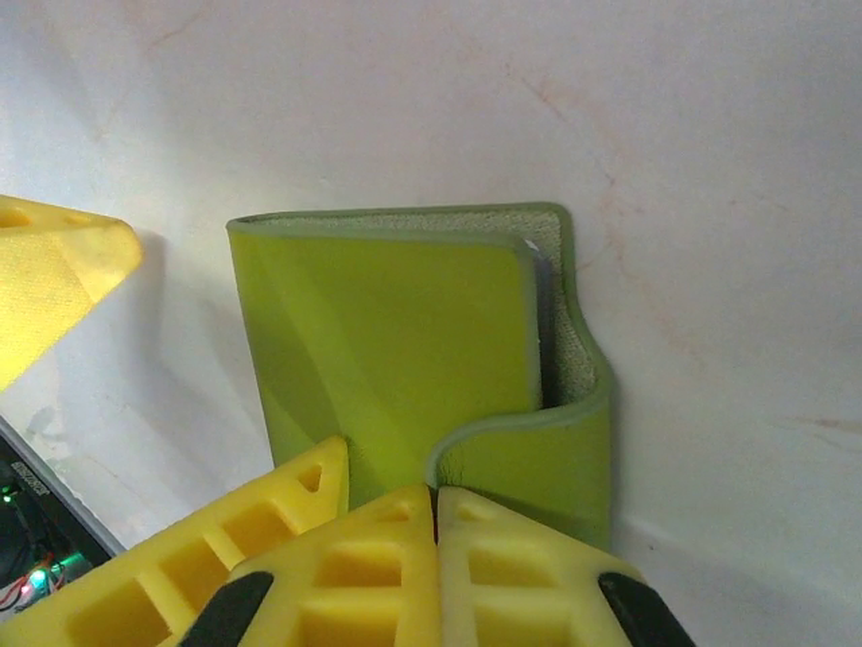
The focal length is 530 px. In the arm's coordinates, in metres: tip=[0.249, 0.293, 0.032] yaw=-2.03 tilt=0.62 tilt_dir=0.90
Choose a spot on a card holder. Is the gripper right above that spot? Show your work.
Card holder: at (391, 337)
Going straight down, the gripper lands at: (493, 457)
Error right in the image ~ -0.014 m
Error up in the image ~ 0.029 m
Image right, in the arm's axes = (cos(yaw), sin(yaw)) = (cos(-2.03), sin(-2.03)) = (-0.443, -0.896)
Image up, in the arm's axes = (-sin(yaw), cos(yaw)) = (0.896, -0.443)
Move = error right * image right + error up * image up = -0.014 * (-0.443, -0.896) + 0.029 * (0.896, -0.443) = (0.032, 0.000) m
New position = tip + move = (0.249, 0.293) + (0.032, 0.000) = (0.281, 0.293) m
Length of the move = sqrt(0.032**2 + 0.000**2) = 0.032 m
Lined up (within 0.02 m)? 0.032 >= 0.02, so no
